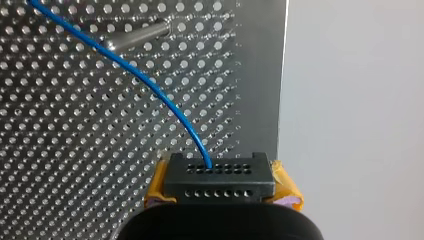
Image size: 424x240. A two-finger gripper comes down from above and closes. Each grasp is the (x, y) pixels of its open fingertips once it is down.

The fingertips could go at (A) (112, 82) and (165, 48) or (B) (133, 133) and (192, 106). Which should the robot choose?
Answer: A

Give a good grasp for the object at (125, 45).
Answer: [[130, 88], [157, 56]]

